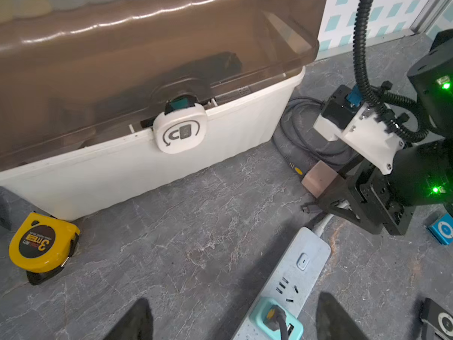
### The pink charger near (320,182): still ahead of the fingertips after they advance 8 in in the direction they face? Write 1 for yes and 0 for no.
1

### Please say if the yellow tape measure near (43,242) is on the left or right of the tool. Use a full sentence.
To bring the tool in line with the yellow tape measure near (43,242), nudge it left.

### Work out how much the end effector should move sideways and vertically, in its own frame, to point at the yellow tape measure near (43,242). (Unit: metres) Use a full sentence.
The sideways and vertical offset from the gripper's axis to the yellow tape measure near (43,242) is 0.218 m to the left and 0.112 m down.

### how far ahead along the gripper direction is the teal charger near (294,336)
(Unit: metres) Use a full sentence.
The remaining forward travel before the fingers are even with the teal charger near (294,336) is 0.105 m.

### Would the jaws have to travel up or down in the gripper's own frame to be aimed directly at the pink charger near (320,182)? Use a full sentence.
For pointing at the pink charger near (320,182), the required vertical shift in the end effector's frame is down.

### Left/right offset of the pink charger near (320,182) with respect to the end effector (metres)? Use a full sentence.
Measured left/right from the fingertips, the pink charger near (320,182) sits 0.137 m to the right.

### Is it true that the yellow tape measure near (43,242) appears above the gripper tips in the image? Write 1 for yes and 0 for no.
1.

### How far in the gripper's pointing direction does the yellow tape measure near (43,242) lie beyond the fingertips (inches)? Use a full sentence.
The remaining forward travel before the fingers are even with the yellow tape measure near (43,242) is 6.4 in.

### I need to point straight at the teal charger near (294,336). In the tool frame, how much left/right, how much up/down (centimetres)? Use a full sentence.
Aligning the claw with the teal charger near (294,336) in the gripper's own frame takes 6.8 cm to the right and 18.6 cm down.

